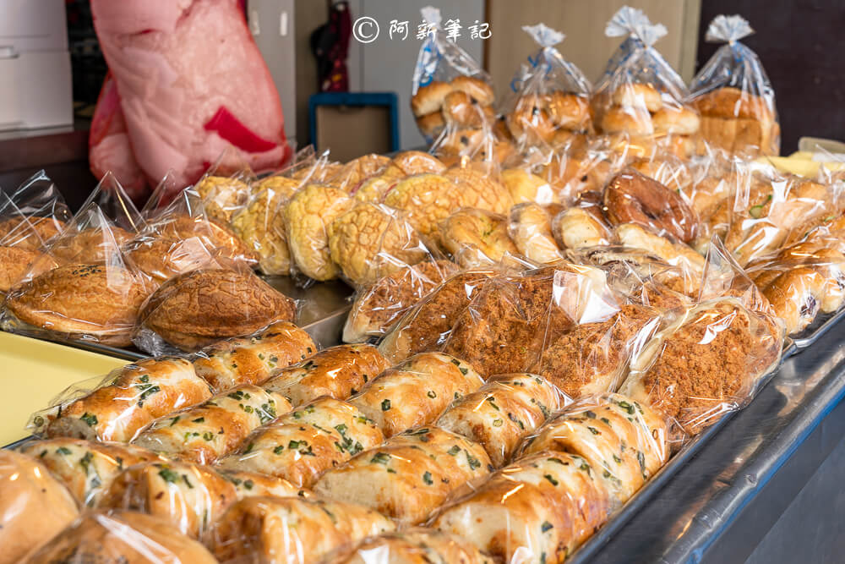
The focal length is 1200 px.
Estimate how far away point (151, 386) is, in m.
0.873
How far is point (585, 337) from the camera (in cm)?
96.5
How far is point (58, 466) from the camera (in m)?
0.744
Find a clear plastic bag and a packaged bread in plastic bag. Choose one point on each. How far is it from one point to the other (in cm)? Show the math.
Clear plastic bag: pixel (122, 401), depth: about 85.4 cm
Packaged bread in plastic bag: pixel (709, 350), depth: about 95.1 cm
Difference across the image: about 44.4 cm
Depth difference = 95.1 - 85.4 = 9.7 cm
Total distance = sqrt(difference across the image^2 + depth difference^2) = sqrt(44.4^2 + 9.7^2) = 45.4 cm
